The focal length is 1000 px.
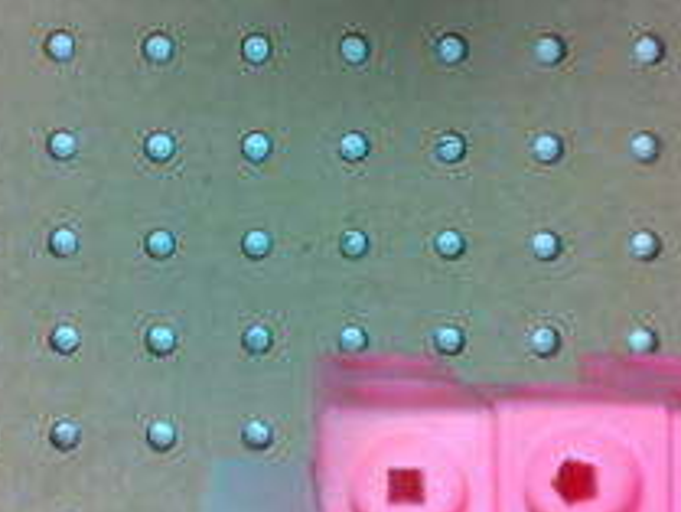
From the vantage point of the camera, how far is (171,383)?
0.855 feet

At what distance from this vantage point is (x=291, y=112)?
25.6cm

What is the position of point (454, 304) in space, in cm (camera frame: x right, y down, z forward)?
(3.0, 1.3, 26.3)

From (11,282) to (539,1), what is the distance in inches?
6.05

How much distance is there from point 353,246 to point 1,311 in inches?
3.66

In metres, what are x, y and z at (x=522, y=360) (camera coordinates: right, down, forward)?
(0.048, 0.027, 0.265)

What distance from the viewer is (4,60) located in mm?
251

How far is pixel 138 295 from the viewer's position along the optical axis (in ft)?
0.85

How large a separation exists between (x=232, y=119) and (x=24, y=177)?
0.183ft

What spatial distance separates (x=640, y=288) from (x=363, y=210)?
0.245 ft

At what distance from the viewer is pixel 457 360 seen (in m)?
0.26

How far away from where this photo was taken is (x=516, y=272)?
0.863ft

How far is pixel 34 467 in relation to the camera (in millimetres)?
261

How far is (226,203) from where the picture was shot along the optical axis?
10.14 inches

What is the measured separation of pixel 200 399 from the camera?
261 millimetres

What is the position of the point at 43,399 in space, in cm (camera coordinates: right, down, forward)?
(-7.7, 3.7, 25.9)

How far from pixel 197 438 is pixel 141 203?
0.06 m

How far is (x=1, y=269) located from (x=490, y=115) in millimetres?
132
